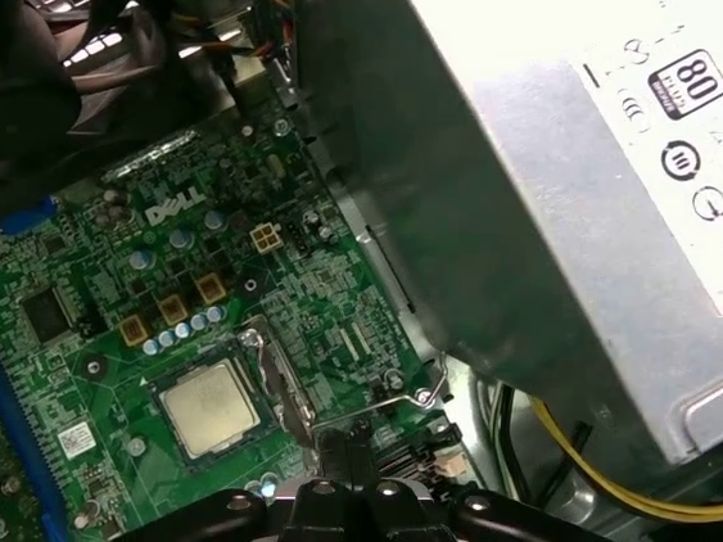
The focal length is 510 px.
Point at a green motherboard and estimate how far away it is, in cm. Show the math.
Location: (136, 311)
Edges: (26, 413), (355, 239)
Apparent span = √((355 − 26)² + (413 − 239)²) = 372 px
True span ≈ 15.8 cm
Depth = focal length × true span / apparent span = 510 × 15.8 / 372 = 21.7 cm
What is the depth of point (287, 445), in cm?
21.4
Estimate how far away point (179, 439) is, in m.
0.209
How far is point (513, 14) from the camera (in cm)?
8.4
